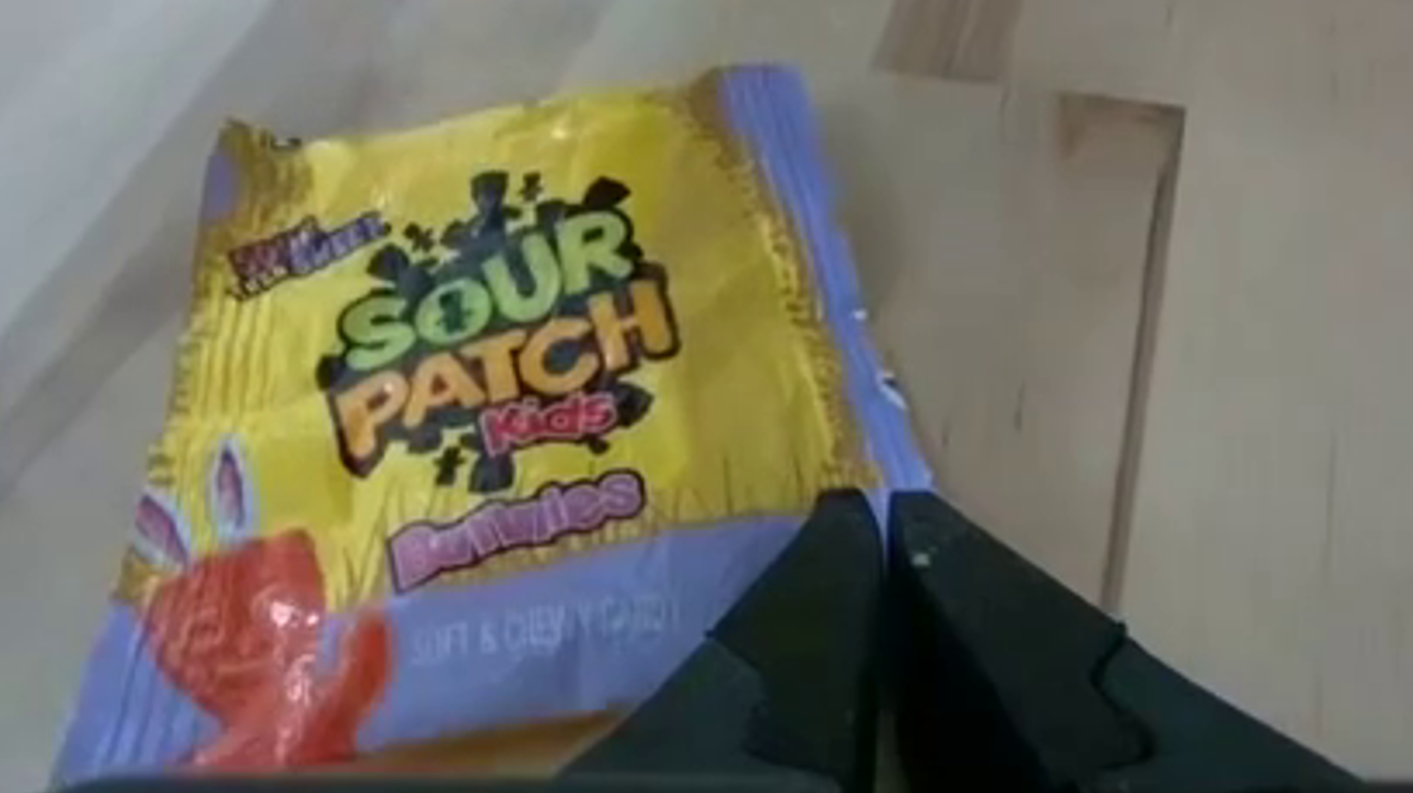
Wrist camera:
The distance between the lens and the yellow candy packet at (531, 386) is 11.5 cm.
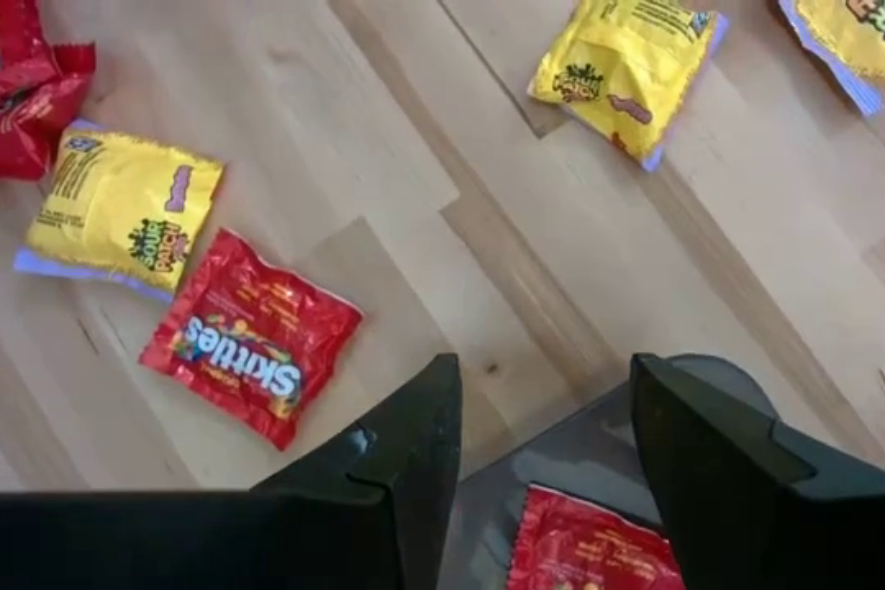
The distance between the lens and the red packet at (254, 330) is 23.9 cm.
